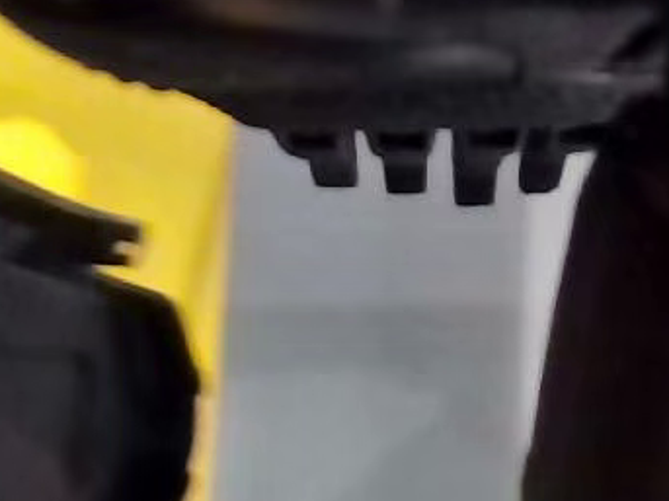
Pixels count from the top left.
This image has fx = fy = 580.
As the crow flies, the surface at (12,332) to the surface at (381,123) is 103 mm.
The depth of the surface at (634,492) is 53 mm.
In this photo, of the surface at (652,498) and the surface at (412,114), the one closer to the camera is the surface at (652,498).
